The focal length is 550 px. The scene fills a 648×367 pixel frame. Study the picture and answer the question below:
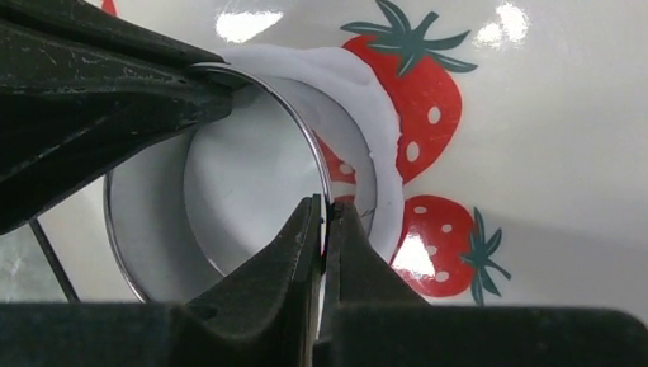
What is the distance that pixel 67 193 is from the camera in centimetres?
16.1

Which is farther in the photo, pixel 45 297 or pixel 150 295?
pixel 45 297

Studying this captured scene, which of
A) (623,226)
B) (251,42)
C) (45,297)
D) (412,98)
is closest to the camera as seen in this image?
(623,226)

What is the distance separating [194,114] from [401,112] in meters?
0.063

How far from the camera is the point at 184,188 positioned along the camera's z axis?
0.648 feet

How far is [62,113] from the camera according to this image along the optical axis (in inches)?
5.57

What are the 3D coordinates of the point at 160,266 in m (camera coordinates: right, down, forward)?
(-0.054, 0.027, 0.187)

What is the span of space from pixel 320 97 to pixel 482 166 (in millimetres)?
55

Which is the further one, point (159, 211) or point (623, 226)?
point (159, 211)

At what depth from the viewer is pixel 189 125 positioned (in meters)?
0.171

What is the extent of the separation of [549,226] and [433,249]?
35 mm

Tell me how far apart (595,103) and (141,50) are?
12.3 centimetres

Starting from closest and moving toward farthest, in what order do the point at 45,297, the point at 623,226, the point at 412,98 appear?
1. the point at 623,226
2. the point at 412,98
3. the point at 45,297

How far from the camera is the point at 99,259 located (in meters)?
0.242

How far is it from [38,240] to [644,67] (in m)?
0.253

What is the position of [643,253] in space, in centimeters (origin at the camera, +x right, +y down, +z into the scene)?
(8.6, 1.9, 14.4)

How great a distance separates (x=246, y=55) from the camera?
18.7 centimetres

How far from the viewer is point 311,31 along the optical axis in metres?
0.178

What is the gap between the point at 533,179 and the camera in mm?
154

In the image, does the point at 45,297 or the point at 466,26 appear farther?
the point at 45,297

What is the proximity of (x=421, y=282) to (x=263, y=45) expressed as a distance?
0.310 feet

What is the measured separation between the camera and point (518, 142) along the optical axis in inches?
6.07

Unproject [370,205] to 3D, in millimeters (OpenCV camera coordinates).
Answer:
(15, 7, 173)
